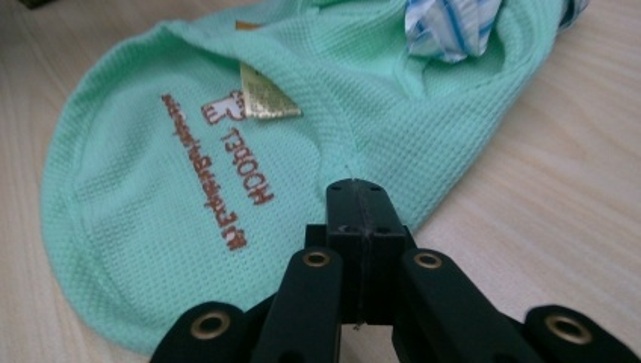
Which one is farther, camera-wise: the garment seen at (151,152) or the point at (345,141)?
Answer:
Probably the garment seen at (151,152).
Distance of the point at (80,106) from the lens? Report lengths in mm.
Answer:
Depth: 172 mm.
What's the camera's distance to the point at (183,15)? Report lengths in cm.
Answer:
That's 23 cm.
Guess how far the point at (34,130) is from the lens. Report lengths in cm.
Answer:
It's about 18 cm away.
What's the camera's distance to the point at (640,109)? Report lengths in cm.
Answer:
I'd estimate 14 cm.
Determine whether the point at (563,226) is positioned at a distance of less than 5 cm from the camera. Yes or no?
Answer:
No
